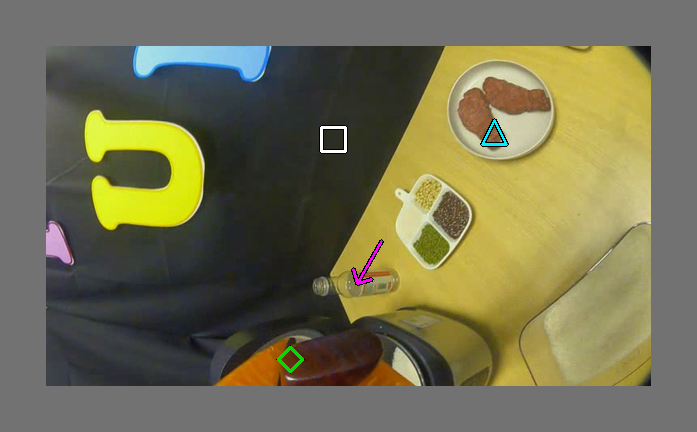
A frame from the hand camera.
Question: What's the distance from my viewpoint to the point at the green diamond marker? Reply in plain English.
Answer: 7.3cm from the camera.

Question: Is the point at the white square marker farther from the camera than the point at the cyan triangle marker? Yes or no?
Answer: Yes

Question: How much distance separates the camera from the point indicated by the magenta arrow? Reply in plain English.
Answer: Somewhere near 50.8cm.

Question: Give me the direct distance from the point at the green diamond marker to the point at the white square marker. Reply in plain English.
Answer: Looks like 58.2cm.

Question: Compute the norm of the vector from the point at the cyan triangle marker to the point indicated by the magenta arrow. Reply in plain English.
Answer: I'd say 41.2cm.

